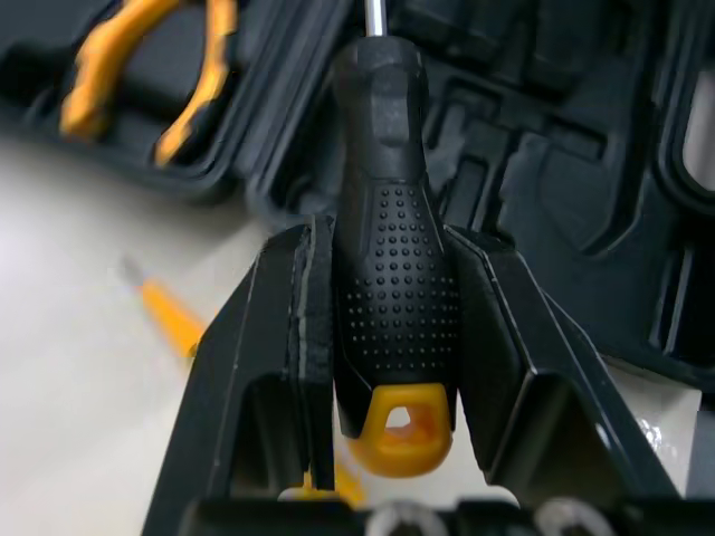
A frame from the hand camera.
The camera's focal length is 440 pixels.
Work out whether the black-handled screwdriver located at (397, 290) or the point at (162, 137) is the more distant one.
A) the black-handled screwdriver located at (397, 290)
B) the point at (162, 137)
B
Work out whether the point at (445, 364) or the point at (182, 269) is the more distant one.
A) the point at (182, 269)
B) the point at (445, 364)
A
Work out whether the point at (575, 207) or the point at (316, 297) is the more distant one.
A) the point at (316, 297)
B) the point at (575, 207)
B
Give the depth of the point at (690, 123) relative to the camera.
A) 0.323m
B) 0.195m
B
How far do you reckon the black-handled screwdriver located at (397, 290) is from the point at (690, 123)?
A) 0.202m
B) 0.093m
A
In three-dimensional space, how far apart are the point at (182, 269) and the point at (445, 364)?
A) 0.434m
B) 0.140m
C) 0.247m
B
